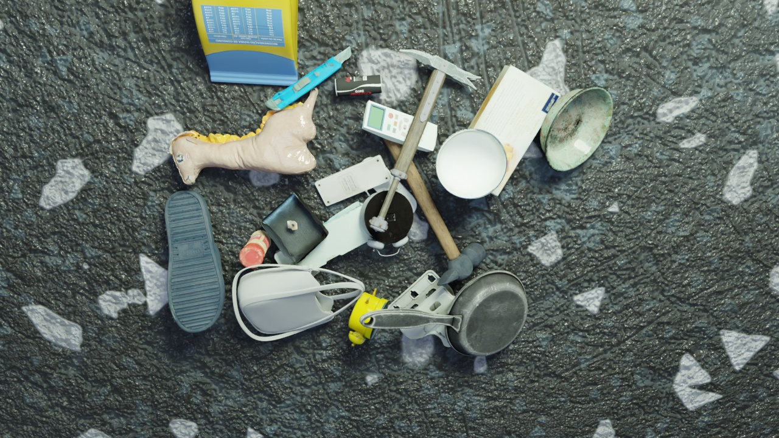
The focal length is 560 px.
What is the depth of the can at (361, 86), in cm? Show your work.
Edges: (334, 87), (381, 84)
Actual size: about 8.1 cm
Apparent size = sqrt((381 - 334)^2 + (87 - 84)^2) = 47 px
Distance from the camera = focal length * actual size / apparent size = 560 * 8.1 / 47 = 96.5 cm
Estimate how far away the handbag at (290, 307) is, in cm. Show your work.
Edges: (231, 290), (364, 290)
Actual size: about 24.3 cm
Apparent size = 364 - 231 = 133 px
Distance from the camera = focal length * actual size / apparent size = 560 * 24.3 / 133 = 102.3 cm
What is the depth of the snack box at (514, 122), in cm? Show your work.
Edges: (553, 89), (491, 192)
Actual size: about 21.4 cm
Apparent size = sqrt((553 - 491)^2 + (192 - 89)^2) = 120 px
Distance from the camera = focal length * actual size / apparent size = 560 * 21.4 / 120 = 99.9 cm
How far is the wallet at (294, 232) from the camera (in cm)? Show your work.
Edges: (274, 209), (311, 250)
Actual size: about 10.3 cm
Apparent size = sqrt((311 - 274)^2 + (250 - 209)^2) = 55 px
Distance from the camera = focal length * actual size / apparent size = 560 * 10.3 / 55 = 104.9 cm
